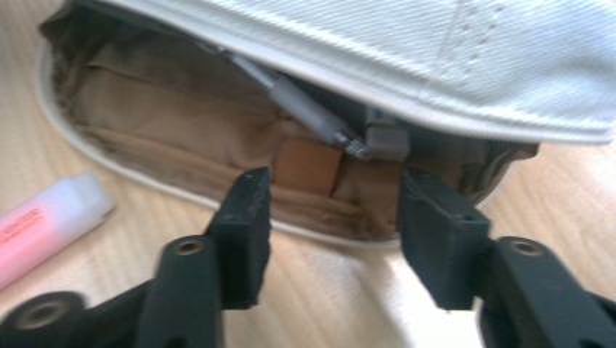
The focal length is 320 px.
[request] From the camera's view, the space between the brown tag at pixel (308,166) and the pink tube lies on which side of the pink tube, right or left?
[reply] right
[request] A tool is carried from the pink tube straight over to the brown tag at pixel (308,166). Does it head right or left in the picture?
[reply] right
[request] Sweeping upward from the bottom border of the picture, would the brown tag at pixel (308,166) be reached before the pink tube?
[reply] no
